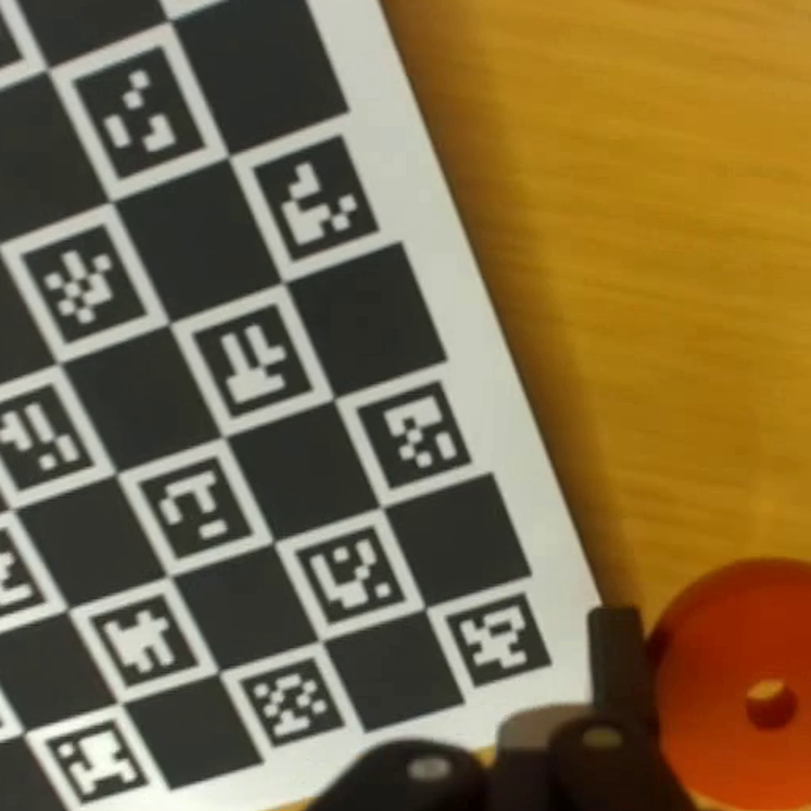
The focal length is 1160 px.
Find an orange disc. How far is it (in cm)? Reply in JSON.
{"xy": [772, 655], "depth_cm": 16.1}
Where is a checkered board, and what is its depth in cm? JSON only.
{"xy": [56, 508], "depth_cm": 19.8}
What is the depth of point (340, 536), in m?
0.199
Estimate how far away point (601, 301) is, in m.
0.195
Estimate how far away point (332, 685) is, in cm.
21.0
